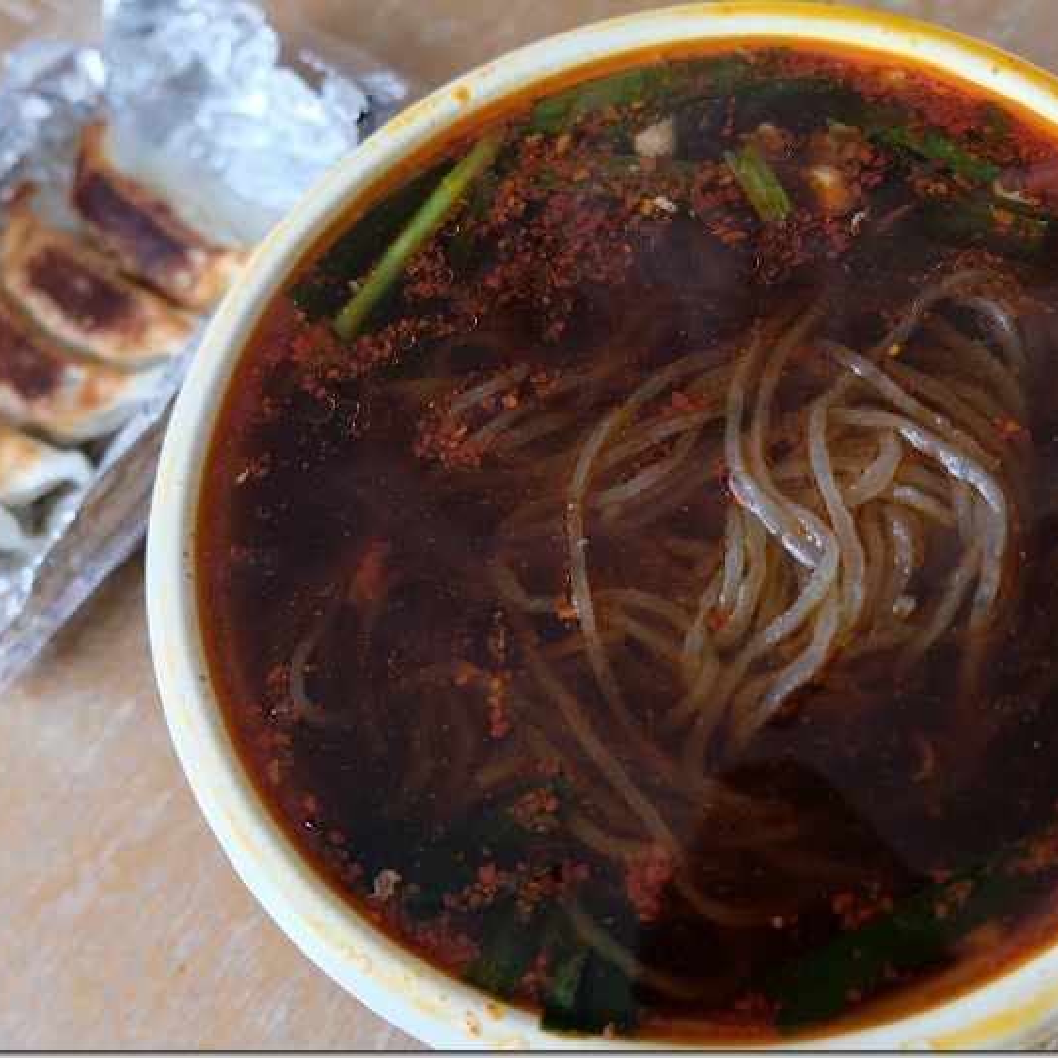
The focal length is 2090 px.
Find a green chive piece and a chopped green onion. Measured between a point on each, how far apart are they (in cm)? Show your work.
Green chive piece: at (414, 237), depth ~ 40.0 cm
Chopped green onion: at (907, 934), depth ~ 35.1 cm
Difference in the image plane ~ 15.1 cm
Depth difference = 40.0 - 35.1 = 4.9 cm
Distance = sqrt(difference in the image plane**2 + depth difference**2) = sqrt(15.1**2 + 4.9**2) = 15.9 cm
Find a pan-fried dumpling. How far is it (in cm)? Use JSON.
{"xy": [30, 359], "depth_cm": 53.8}
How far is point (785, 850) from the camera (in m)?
0.36
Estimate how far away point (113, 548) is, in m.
0.49
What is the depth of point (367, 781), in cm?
37.3
